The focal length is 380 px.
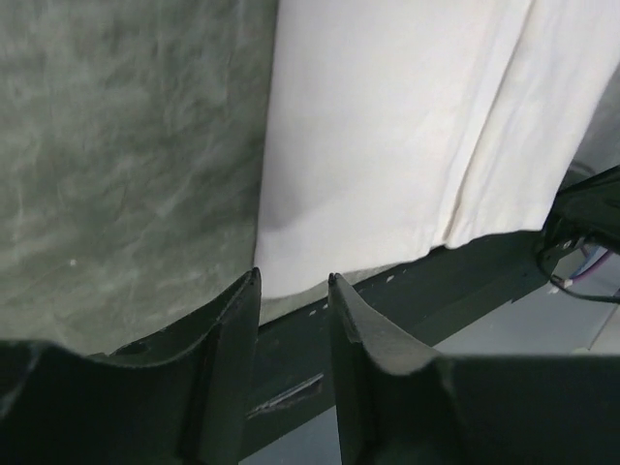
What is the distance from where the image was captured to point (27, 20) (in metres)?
0.107

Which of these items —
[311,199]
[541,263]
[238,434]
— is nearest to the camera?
[238,434]

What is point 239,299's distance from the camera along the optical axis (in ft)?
0.362

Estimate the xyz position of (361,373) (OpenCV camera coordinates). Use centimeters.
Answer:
(0.9, 2.3, 6.2)

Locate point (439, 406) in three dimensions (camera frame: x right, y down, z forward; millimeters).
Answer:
(12, 16, 34)

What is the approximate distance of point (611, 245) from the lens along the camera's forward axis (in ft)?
1.253

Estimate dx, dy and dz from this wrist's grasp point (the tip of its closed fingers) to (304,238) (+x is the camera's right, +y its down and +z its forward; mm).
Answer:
(4, -16, 58)

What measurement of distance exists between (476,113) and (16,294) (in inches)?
9.85

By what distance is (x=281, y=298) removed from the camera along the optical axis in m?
0.223

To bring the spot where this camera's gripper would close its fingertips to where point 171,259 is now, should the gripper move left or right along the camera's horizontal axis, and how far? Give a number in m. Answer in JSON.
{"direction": "left", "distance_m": 0.056}

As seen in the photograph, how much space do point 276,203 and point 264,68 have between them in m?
0.062

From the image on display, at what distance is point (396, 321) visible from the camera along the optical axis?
11.76 inches

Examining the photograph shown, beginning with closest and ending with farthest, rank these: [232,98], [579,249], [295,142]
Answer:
1. [232,98]
2. [295,142]
3. [579,249]

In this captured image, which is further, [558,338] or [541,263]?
[558,338]

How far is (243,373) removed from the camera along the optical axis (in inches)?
4.60

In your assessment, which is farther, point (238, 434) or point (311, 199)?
point (311, 199)

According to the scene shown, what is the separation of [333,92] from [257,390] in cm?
18.9

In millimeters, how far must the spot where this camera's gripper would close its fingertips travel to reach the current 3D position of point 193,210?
55

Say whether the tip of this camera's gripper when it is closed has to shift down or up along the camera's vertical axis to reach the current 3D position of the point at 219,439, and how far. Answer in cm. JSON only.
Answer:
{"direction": "down", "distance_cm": 3.0}

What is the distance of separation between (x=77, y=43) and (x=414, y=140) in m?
0.164

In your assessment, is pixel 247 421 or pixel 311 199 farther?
pixel 247 421

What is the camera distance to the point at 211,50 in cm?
13.6

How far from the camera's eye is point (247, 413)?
25.2 cm

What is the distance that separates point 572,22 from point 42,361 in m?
0.307

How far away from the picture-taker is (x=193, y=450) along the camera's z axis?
0.075 meters

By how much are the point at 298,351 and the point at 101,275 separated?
0.450 feet

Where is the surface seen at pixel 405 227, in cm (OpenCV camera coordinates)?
(6.2, -0.5, 24.2)
